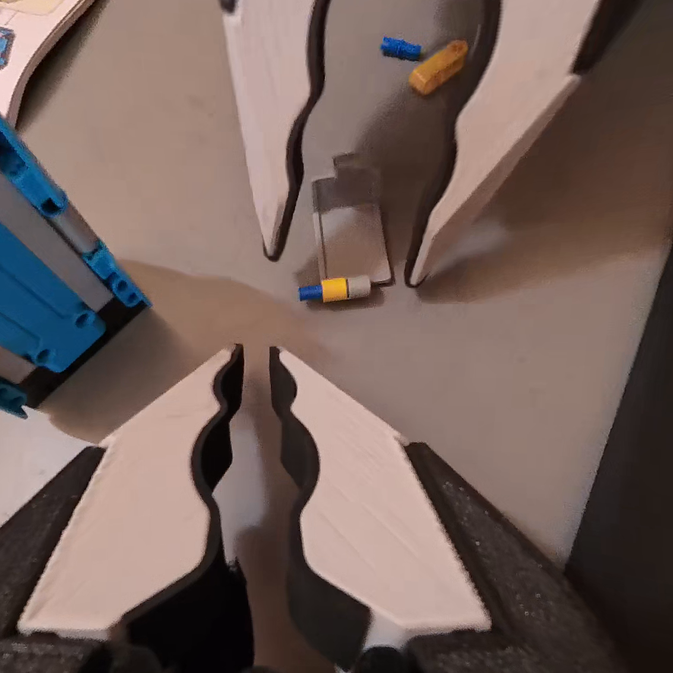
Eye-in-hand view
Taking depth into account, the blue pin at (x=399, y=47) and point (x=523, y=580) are 207 millimetres apart.
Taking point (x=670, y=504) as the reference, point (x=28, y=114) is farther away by 80 millimetres.
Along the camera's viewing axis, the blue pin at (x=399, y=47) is 214 millimetres out.
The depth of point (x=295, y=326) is 169 millimetres.
